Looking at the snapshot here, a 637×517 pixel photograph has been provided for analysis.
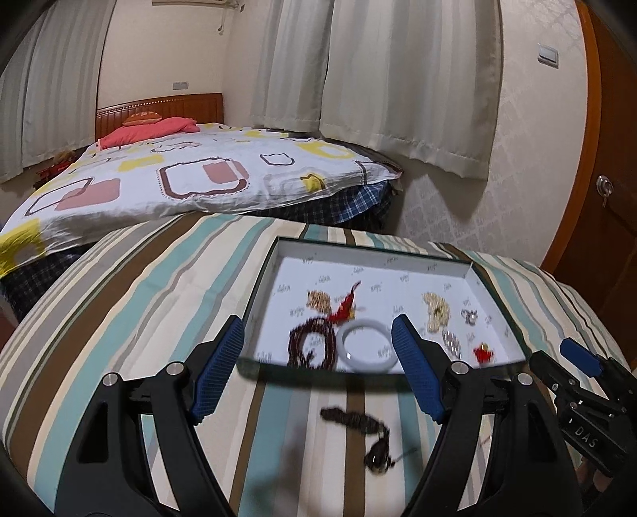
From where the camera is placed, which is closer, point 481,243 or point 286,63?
point 481,243

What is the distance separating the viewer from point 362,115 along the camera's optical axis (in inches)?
36.30

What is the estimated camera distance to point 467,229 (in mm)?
841

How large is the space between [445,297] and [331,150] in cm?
85.1

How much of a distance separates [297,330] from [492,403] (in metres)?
0.207

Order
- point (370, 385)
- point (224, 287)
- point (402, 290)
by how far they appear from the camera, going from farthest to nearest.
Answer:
point (402, 290), point (224, 287), point (370, 385)

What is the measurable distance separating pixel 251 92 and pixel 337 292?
7.034 feet

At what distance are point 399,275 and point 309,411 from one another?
24.6cm

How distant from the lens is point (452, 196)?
848mm

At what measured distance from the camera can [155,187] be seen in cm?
50.5

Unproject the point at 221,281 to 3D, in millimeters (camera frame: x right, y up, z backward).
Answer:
(-126, -32, -302)

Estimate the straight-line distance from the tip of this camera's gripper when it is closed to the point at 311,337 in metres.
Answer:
0.124

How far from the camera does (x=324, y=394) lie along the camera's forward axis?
0.631 ft

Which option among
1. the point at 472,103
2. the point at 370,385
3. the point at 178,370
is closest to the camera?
the point at 178,370

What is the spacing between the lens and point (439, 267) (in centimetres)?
36.5

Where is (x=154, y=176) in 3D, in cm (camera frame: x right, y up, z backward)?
(-45.3, 22.1, -53.9)

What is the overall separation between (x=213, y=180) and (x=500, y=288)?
71.6cm

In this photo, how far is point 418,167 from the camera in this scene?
92.0 cm

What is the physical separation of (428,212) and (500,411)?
3.337ft

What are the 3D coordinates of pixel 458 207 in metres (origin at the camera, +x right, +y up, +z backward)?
(0.554, 0.192, -0.844)

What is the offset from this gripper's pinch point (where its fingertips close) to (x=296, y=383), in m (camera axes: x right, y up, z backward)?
(-0.020, -0.079, -0.066)

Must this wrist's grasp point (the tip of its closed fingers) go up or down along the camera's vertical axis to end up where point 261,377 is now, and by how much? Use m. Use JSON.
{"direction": "down", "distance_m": 0.072}

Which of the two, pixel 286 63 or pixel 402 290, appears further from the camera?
pixel 286 63

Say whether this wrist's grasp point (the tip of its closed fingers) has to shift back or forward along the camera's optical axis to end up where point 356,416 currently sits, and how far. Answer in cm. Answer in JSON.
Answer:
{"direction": "forward", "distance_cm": 3.8}

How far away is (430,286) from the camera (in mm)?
345

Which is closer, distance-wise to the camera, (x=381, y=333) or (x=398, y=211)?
(x=381, y=333)

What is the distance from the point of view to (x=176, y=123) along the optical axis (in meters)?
1.558
